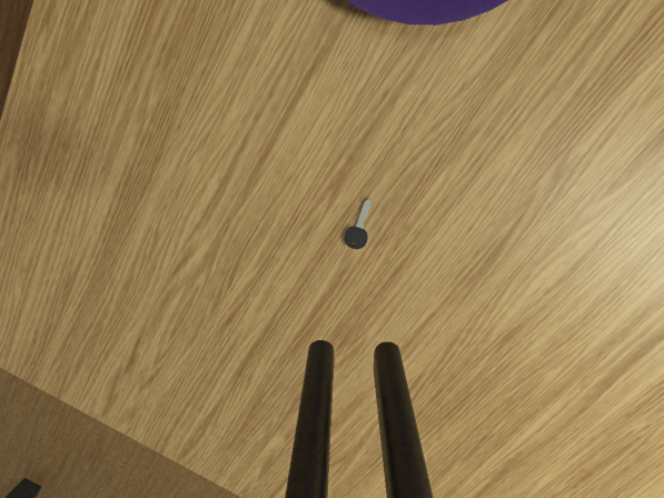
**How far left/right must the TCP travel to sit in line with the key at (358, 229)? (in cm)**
0.8 centimetres right

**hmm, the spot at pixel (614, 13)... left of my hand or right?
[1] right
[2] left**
[1]

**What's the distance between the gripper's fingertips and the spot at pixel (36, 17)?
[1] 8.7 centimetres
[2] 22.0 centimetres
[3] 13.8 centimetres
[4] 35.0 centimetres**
[4]

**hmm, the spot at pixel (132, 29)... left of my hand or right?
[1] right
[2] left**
[2]

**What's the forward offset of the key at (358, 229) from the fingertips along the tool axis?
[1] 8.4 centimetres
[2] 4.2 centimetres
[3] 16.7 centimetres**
[3]

